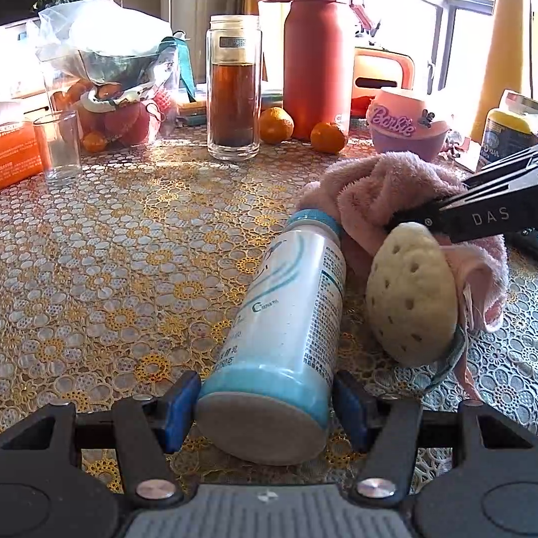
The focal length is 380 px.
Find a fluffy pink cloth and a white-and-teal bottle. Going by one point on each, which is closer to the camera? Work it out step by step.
Fluffy pink cloth: pixel (361, 193), depth: about 21.9 cm
White-and-teal bottle: pixel (263, 404), depth: about 11.7 cm
Comparison: 11.7 < 21.9
Closer to the camera: white-and-teal bottle
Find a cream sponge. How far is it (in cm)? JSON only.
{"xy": [411, 295], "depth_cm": 16.0}
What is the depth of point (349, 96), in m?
0.482
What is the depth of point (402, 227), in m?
0.172
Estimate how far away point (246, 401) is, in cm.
11.8
